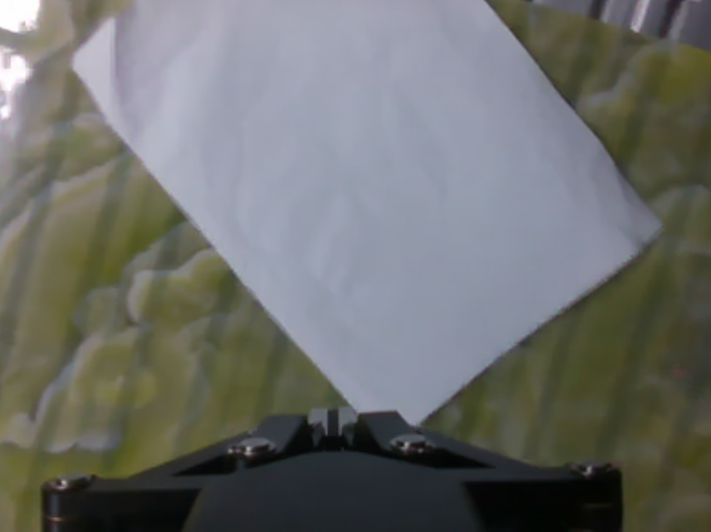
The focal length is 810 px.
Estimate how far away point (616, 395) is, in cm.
47.0
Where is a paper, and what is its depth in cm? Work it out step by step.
Location: (330, 100)
Edge pixels: (225, 258), (506, 27)
Size in the image = √((506 - 225)² + (258 - 27)²) = 364 px
Actual size ≈ 20.7 cm
Depth = focal length · actual size / size in the image = 810 · 20.7 / 364 = 46.1 cm
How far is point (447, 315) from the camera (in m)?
0.47
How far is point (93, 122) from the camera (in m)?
0.47
